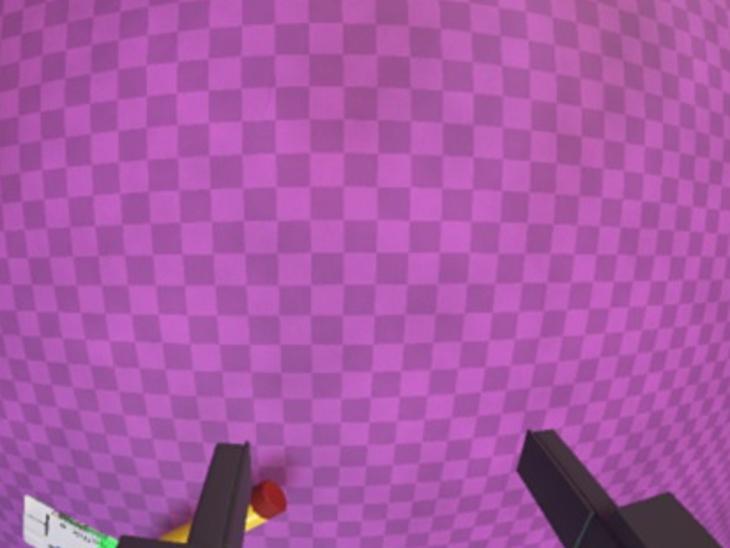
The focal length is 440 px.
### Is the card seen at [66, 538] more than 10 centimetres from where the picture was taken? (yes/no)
Yes

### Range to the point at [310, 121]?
About 15.7 centimetres

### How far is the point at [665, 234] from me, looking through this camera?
About 18.5 centimetres

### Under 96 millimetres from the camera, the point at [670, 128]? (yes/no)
No

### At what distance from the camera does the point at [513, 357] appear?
About 19.0 centimetres

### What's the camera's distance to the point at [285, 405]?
About 18.4 centimetres

